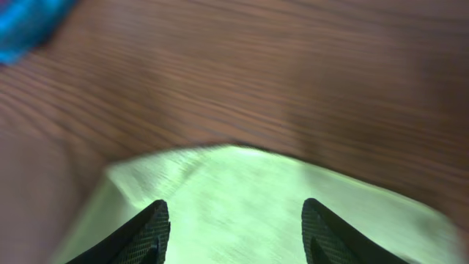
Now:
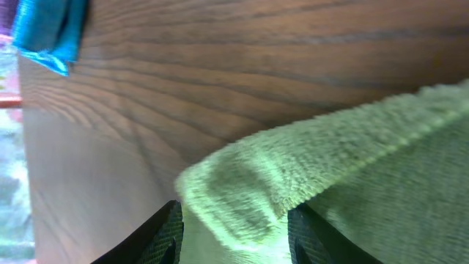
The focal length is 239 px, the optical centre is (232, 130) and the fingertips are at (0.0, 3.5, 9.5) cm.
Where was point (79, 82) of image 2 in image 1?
[8, 84]
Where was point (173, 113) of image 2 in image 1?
[108, 135]
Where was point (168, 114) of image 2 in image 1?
[104, 135]
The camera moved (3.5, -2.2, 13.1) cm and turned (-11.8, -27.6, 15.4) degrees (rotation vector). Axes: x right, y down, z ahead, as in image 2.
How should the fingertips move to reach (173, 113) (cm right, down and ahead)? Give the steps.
In image 1: (108, 135)
Lens distortion: small
Without the rotation = (108, 135) rotated by (11.8, 27.6, -15.4) degrees = (230, 102)
Parallax in x = 230 − 173 = 57 px
Pixels from centre = 230 − 232 = -2 px
Depth = (focal length × move right − pixels from centre × move ahead) / parallax = (239 × 3.5 − (-2) × 13.1) / 57 = (836.5 − (-26.2)) / 57 = 862.7 / 57 = 15.1 cm
Right of the camera = (x − centre x) × depth / focal length = (173 − 232) × 15.1 / 239 = -3.7 cm
Down from the camera = (y − centre y) × depth / focal length = (113 − 130) × 15.1 / 239 = -1.1 cm
From the fingertips = (right, down, depth) − fingertips = (-3.7, -1.1, 15.1) − (0.0, 3.5, 9.5) = (-3.7, -4.6, 5.6) cm
Would closing now pinch that exact spot? no
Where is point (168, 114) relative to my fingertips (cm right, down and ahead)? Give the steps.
In image 1: (104, 135)
Lens distortion: small
Without the rotation = (104, 135) rotated by (11.8, 27.6, -15.4) degrees = (227, 103)
Parallax in x = 227 − 168 = 59 px
Pixels from centre = 227 − 232 = -5 px
Depth = (focal length × move right − pixels from centre × move ahead) / parallax = (239 × 3.5 − (-5) × 13.1) / 59 = (836.5 − (-65.5)) / 59 = 902 / 59 = 15.3 cm
Right of the camera = (x − centre x) × depth / focal length = (168 − 232) × 15.3 / 239 = -4.1 cm
Down from the camera = (y − centre y) × depth / focal length = (114 − 130) × 15.3 / 239 = -1.0 cm
From the fingertips = (right, down, depth) − fingertips = (-4.1, -1.0, 15.3) − (0.0, 3.5, 9.5) = (-4.1, -4.5, 5.8) cm
Would closing now pinch that exact spot? no
